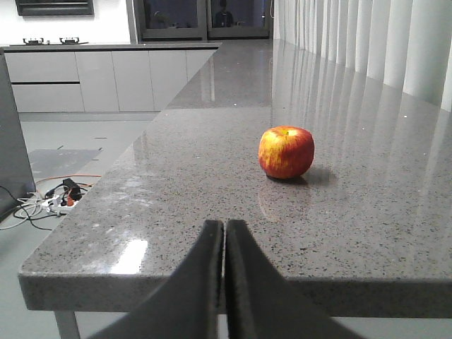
From this photo, how wide is the apple near x=286, y=146?
[A] 70 mm
[B] 136 mm
Answer: A
